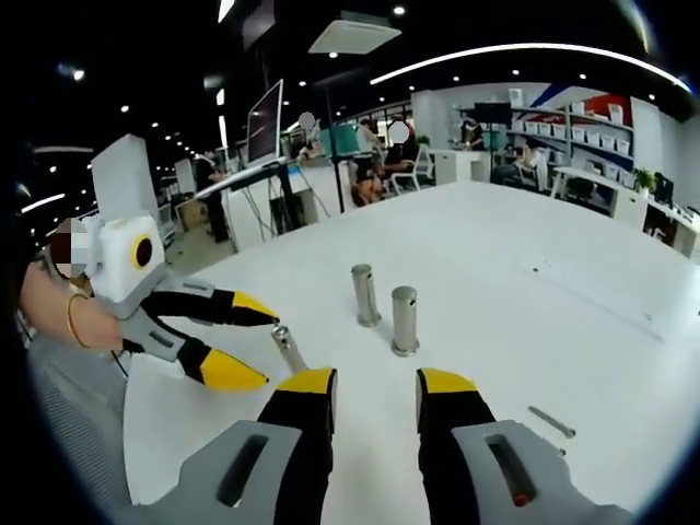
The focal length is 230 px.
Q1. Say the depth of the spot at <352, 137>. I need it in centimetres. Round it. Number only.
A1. 160

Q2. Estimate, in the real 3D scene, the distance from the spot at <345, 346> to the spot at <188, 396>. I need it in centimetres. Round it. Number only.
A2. 18

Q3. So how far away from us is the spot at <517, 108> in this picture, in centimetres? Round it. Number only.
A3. 342

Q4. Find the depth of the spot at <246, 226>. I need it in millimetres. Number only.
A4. 1811

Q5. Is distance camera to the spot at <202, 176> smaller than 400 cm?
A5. yes

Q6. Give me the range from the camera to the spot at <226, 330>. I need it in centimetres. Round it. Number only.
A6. 25

